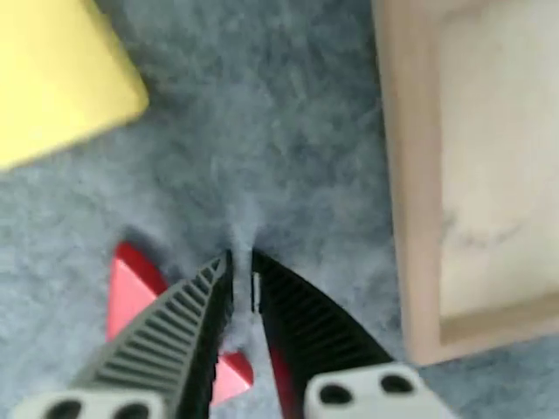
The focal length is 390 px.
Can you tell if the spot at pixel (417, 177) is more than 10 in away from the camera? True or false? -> false
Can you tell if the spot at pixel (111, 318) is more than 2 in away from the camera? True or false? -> true
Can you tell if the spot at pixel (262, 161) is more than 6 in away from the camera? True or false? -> false
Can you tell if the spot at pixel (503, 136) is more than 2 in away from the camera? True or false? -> true
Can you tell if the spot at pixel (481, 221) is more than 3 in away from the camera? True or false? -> true
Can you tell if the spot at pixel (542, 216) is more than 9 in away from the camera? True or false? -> false
